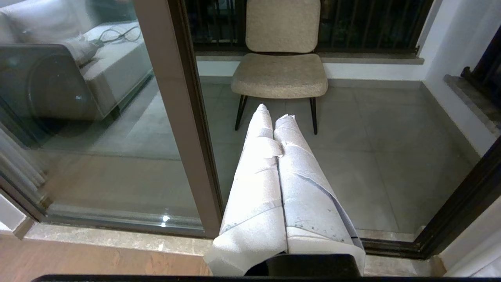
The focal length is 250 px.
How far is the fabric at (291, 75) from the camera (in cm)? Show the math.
True size ~ 63.3 cm
Opposite edges: (233, 75), (326, 76)
Size in pixels = sqrt((326 - 233)**2 + (76 - 75)**2) = 93 px
Distance = focal length * true size / size in pixels = 250 * 63.3 / 93 = 170.2 cm
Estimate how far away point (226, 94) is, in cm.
234.2
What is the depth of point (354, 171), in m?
1.62
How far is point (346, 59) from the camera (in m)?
2.18
